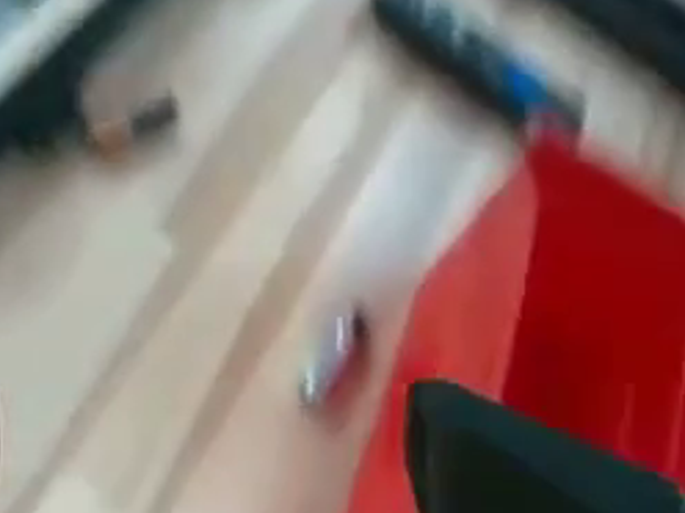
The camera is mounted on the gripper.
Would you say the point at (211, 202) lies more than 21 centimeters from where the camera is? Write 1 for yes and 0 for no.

1

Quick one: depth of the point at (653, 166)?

58.9 centimeters.

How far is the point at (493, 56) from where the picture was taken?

53.5 centimeters.

